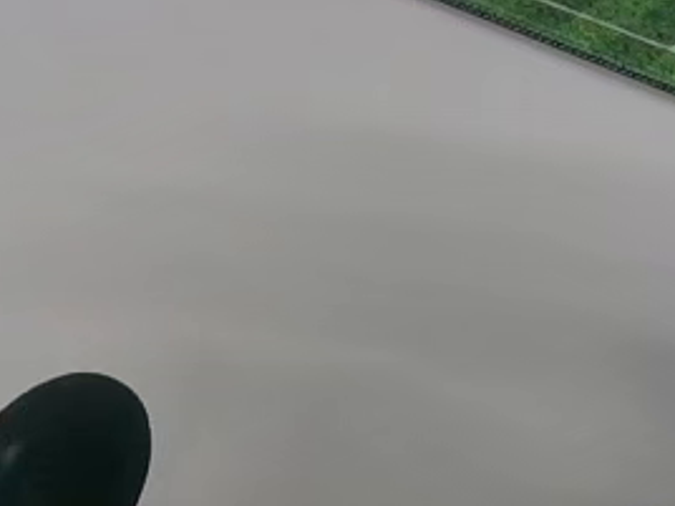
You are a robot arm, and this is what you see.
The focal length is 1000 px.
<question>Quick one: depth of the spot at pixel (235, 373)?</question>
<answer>15.8 cm</answer>
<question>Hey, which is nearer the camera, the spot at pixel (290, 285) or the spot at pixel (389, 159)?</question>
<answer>The spot at pixel (290, 285)</answer>
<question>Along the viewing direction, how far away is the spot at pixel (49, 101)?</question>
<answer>22.1 cm</answer>
